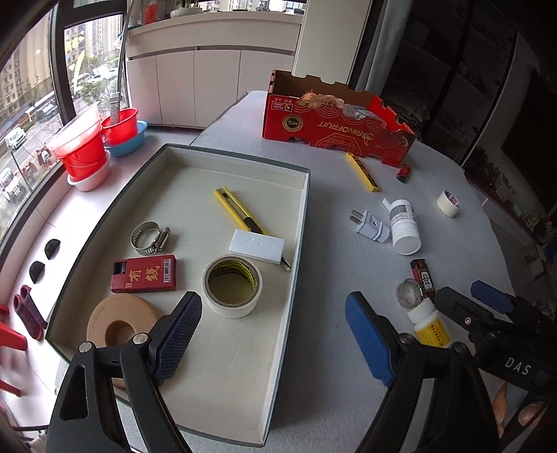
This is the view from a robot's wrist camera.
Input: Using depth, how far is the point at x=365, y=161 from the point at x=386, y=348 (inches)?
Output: 15.1
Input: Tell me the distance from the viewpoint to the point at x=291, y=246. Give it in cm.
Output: 22.6
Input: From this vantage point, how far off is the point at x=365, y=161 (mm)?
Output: 369
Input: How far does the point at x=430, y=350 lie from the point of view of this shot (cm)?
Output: 6.0
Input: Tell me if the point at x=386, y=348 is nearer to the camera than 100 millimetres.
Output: Yes
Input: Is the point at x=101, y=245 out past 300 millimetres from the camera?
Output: No
